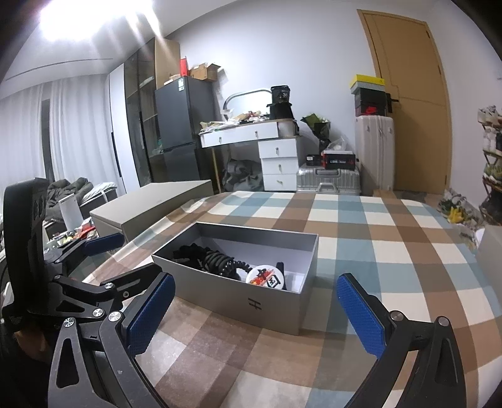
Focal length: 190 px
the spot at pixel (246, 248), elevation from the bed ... 3.1cm.
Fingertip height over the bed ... 9.1cm.
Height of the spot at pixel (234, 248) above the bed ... 2.7cm.
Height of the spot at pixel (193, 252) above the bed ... 5.4cm.
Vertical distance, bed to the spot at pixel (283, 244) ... 4.6cm.
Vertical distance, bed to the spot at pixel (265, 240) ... 4.8cm.
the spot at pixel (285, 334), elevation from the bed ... 0.0cm.
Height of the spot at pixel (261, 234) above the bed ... 5.6cm.
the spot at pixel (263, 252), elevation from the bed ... 2.9cm.
